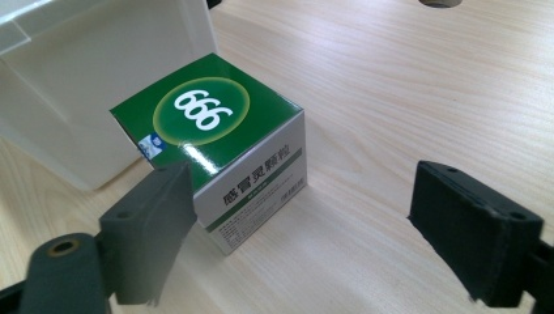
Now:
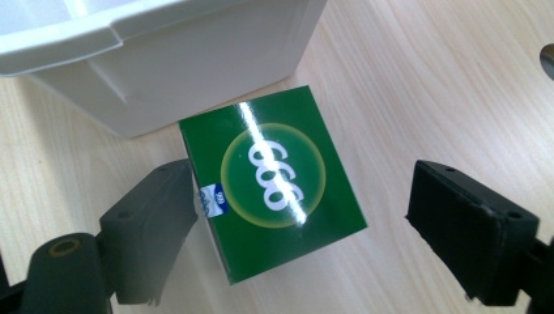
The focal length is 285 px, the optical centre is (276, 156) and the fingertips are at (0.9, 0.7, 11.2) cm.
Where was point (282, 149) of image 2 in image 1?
[204, 92]
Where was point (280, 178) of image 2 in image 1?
[207, 108]
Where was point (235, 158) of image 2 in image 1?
[164, 111]
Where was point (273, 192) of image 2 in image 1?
[203, 119]
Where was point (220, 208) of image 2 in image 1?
[158, 148]
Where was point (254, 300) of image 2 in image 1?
[263, 280]
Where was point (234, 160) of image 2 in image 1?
[163, 112]
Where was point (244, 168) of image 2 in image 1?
[173, 114]
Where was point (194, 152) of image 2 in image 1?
[126, 122]
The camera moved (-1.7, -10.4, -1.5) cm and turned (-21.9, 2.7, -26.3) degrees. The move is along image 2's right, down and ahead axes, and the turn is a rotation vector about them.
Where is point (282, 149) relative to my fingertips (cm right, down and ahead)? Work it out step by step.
Same point in image 1: (204, 92)
Lens distortion: small
Without the rotation = (204, 92) rotated by (21.9, -2.7, 26.3) degrees = (246, -75)
Shift in y = -75 - 149 = -224 px
Pixels from centre = -75 - 156 = -231 px
Depth = (focal length * move down - pixels from centre * move ahead) / shift = (285 * (-10.4) - (-231) * (-1.5)) / (-224) = (-2964 - 346.5) / (-224) = -3310.5 / (-224) = 14.8 cm
Right of the camera = (x - centre x) * depth / focal length = (282 - 276) * 14.8 / 285 = 0.3 cm
Down from the camera = (y - centre y) * depth / focal length = (149 - 156) * 14.8 / 285 = -0.4 cm
Offset = (right, down, depth) - fingertips = (0.3, -0.4, 14.8) - (0.9, 0.7, 11.2) = (-0.6, -1.1, 3.6) cm
Between the fingers? no
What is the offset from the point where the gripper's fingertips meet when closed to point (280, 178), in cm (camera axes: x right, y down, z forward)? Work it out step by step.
Same point in image 1: (207, 108)
Lens distortion: small
Without the rotation = (207, 108) rotated by (21.9, -2.7, 26.3) degrees = (241, -52)
Shift in y = -52 - 178 = -230 px
Pixels from centre = -52 - 156 = -208 px
Depth = (focal length * move down - pixels from centre * move ahead) / shift = (285 * (-10.4) - (-208) * (-1.5)) / (-230) = (-2964 - 312) / (-230) = -3276 / (-230) = 14.2 cm
Right of the camera = (x - centre x) * depth / focal length = (280 - 276) * 14.2 / 285 = 0.2 cm
Down from the camera = (y - centre y) * depth / focal length = (178 - 156) * 14.2 / 285 = 1.1 cm
Offset = (right, down, depth) - fingertips = (0.2, 1.1, 14.2) - (0.9, 0.7, 11.2) = (-0.7, 0.4, 3.0) cm
Between the fingers? no
